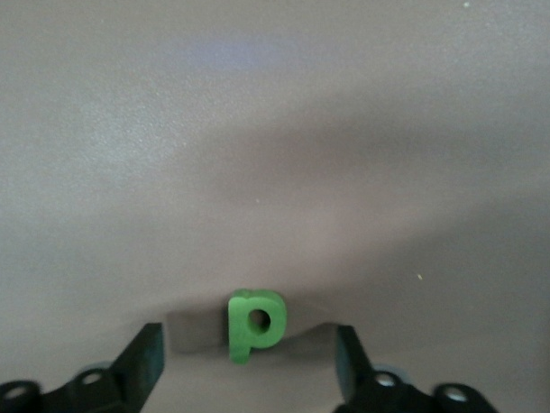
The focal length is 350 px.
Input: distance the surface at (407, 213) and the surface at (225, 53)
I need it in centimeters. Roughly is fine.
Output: 10 centimeters
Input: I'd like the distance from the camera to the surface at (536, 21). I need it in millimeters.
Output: 127 millimeters
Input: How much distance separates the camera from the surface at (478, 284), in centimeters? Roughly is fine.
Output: 15 centimeters
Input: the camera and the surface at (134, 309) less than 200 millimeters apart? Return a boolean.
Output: true
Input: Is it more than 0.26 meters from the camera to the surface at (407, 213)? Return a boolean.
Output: false
